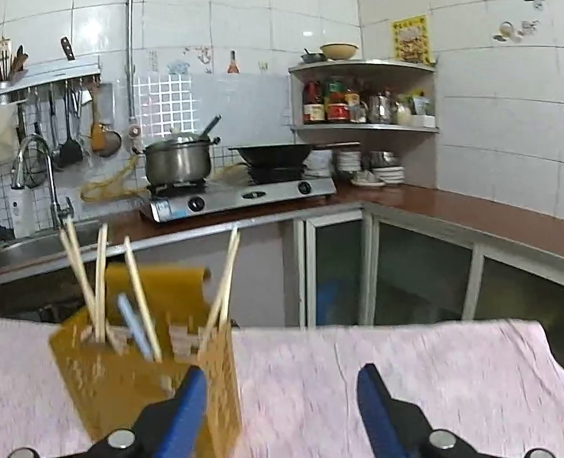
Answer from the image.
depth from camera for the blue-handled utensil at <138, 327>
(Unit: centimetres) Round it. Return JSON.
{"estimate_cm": 28}
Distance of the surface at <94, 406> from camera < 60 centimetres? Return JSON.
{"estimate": true}
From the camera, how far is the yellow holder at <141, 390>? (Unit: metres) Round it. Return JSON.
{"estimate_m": 0.24}
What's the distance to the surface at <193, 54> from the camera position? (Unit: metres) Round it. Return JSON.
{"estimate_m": 1.49}
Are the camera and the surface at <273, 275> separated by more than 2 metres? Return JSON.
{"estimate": false}
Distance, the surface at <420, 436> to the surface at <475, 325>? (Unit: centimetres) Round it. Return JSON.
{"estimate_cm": 48}
